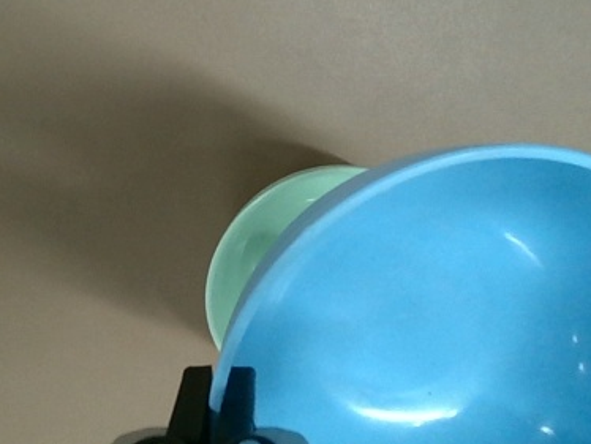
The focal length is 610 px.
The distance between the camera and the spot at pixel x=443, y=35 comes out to 326 mm.
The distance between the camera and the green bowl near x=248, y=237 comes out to 293 mm.
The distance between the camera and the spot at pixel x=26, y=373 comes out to 360 mm.
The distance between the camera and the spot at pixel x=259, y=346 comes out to 172 mm.
